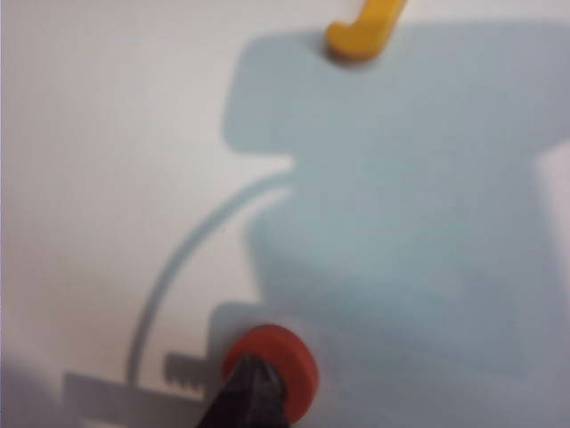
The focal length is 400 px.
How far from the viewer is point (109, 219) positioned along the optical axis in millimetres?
107

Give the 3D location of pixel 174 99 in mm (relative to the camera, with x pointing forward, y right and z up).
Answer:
(98, -28, 27)

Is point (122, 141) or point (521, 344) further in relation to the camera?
point (122, 141)

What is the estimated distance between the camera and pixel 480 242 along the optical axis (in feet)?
0.27

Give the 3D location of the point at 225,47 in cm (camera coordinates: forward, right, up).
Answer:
(9.3, -1.5, 3.8)

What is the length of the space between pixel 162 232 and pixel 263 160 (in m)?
0.03

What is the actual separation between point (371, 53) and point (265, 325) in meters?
0.07

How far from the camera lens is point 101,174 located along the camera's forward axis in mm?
106

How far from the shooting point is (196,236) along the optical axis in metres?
0.10

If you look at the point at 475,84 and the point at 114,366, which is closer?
the point at 475,84

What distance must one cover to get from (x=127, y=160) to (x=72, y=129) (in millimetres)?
18

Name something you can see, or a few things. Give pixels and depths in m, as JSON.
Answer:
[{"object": "yellow letter", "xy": [364, 32], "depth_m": 0.082}]

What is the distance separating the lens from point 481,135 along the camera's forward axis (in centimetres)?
8.0

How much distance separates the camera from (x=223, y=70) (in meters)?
0.09

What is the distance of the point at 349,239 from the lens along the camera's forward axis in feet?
0.29

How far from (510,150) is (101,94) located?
3.77 inches

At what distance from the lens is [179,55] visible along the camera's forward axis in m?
0.10
